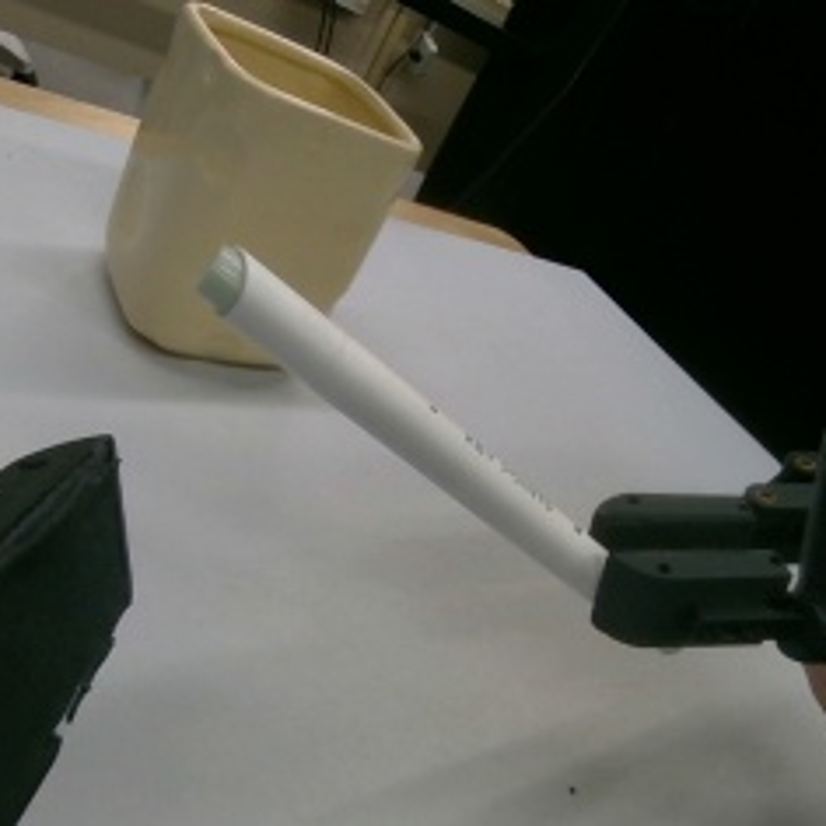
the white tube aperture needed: 12 millimeters.
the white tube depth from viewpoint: 133 millimeters.
